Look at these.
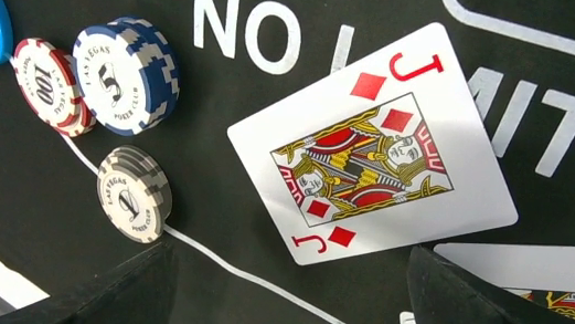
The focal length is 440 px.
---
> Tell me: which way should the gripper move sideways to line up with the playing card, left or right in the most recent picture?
right
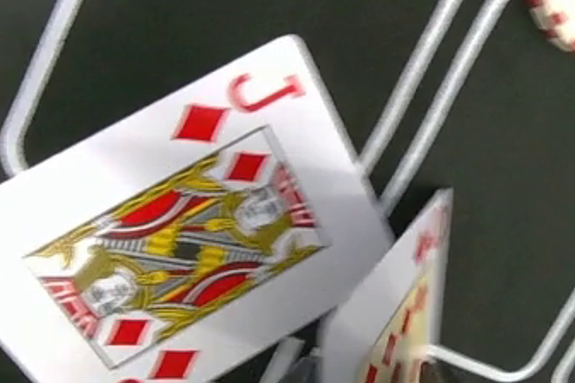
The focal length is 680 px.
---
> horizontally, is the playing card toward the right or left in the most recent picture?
left
